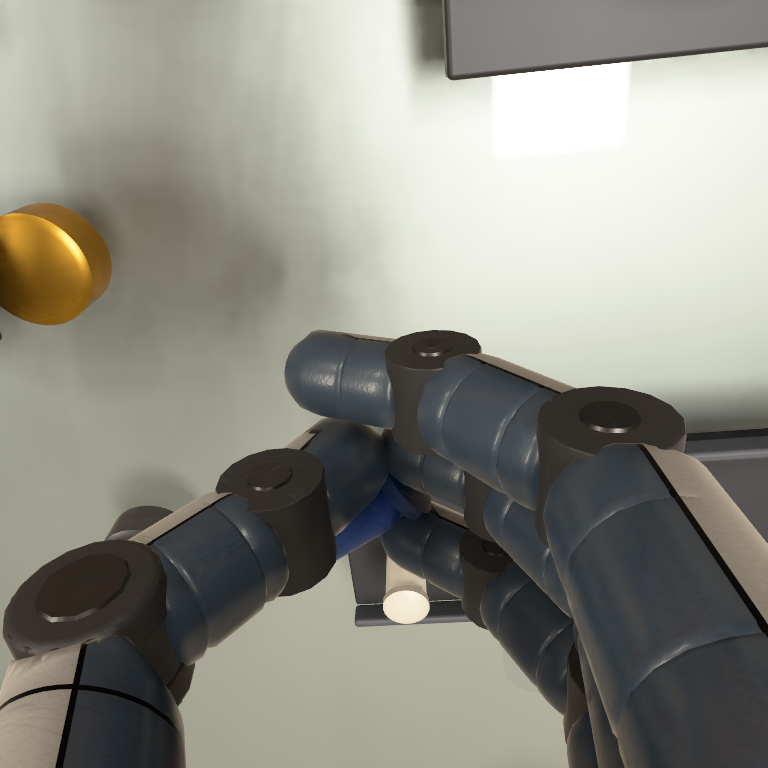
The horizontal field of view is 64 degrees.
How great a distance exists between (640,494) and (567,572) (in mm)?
11

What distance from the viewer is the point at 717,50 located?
0.199 m

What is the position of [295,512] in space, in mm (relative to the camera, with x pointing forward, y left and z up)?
(104, 15, -22)

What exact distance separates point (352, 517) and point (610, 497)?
0.213 feet

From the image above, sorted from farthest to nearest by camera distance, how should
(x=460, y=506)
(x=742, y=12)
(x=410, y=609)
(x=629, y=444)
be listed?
(x=410, y=609) → (x=742, y=12) → (x=460, y=506) → (x=629, y=444)

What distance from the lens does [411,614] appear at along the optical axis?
26.6 centimetres

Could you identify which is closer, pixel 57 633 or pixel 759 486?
pixel 57 633

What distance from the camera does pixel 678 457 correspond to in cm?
6.9

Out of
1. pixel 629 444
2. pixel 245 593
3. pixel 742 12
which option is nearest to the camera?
pixel 629 444

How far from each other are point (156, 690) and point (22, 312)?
0.210 metres

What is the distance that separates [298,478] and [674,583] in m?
0.070

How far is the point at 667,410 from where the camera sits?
0.077 metres

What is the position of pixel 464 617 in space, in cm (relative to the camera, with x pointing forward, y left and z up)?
(31.2, -4.1, -11.8)

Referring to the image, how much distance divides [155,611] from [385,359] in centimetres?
5.1

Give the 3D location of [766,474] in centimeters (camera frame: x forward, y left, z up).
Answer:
(28.1, -17.4, -4.1)

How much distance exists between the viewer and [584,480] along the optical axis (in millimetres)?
68

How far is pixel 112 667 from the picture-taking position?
76mm

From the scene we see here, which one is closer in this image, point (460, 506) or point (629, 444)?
point (629, 444)

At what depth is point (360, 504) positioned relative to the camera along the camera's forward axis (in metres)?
0.121

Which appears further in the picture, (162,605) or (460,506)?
(460,506)

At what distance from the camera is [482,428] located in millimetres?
86

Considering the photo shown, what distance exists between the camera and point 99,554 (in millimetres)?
93

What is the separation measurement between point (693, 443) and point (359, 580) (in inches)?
6.79
